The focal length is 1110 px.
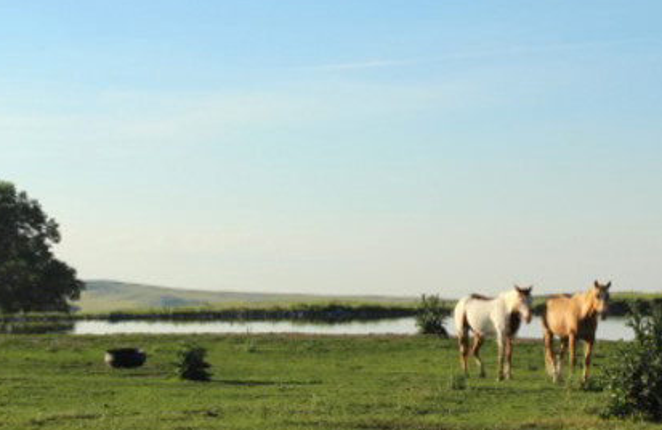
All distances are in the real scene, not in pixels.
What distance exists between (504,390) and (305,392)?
481 centimetres

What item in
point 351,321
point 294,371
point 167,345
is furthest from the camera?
point 351,321

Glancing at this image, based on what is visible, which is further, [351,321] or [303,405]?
[351,321]

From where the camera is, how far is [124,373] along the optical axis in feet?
110

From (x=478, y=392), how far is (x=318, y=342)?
18211 mm

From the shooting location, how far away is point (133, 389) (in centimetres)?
2855

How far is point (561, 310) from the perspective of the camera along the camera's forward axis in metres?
30.3

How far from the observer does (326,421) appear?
21232 millimetres

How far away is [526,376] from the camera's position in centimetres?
3163

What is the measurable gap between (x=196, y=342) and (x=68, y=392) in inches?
676

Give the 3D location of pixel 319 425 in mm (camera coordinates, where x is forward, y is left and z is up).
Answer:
(20678, 217, -3872)

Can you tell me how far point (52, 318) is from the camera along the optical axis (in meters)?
74.2

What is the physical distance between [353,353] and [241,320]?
37175 mm

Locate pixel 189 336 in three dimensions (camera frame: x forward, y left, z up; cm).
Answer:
(4959, 631, -539)

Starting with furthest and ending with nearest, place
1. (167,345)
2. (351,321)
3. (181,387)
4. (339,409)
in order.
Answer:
(351,321)
(167,345)
(181,387)
(339,409)

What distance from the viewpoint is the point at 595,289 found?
28743mm

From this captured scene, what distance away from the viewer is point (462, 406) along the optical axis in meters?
24.0

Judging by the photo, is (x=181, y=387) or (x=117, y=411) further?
(x=181, y=387)

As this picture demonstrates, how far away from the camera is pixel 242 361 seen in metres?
38.2

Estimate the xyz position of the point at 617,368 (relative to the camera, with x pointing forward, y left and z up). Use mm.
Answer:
(21712, -5498, -2925)

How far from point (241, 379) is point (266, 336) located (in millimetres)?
16134

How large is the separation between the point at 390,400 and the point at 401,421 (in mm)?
3368

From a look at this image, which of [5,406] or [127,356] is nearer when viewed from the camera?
[5,406]
